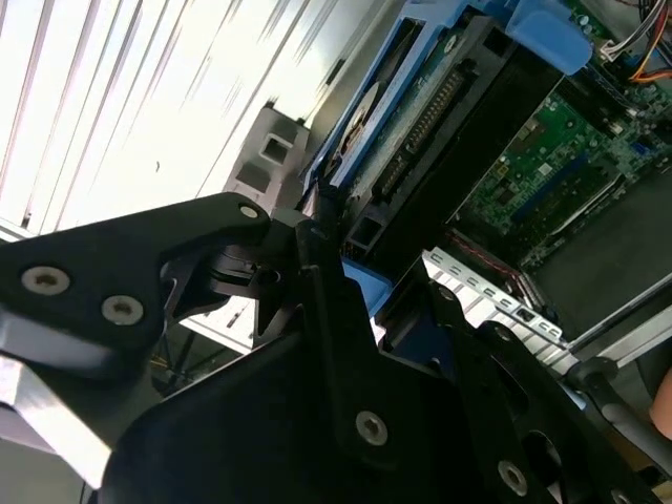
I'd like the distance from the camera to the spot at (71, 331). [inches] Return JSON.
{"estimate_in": 2.5}
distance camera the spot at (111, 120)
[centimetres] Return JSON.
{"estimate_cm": 48.9}
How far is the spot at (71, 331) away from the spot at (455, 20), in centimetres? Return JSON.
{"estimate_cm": 12.6}
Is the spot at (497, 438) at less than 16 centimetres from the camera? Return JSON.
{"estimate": true}
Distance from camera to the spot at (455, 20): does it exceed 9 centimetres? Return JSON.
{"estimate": true}
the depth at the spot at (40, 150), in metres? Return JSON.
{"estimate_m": 0.512}
